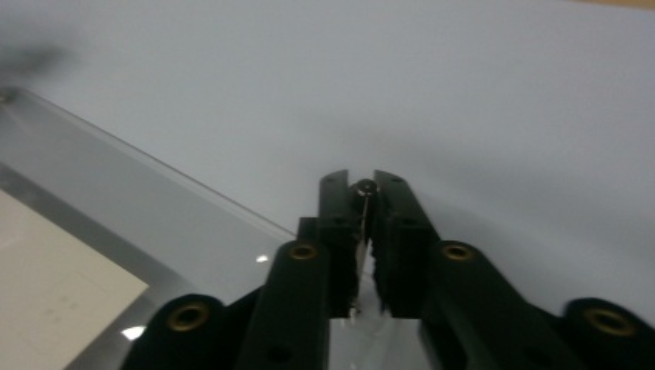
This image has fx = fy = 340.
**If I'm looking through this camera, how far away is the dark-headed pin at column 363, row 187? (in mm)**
101 mm

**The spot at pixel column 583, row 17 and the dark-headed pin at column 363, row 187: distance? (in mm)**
181 mm

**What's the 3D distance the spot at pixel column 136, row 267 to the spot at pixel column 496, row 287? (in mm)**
165 mm

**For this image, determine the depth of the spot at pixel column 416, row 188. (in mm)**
156 mm

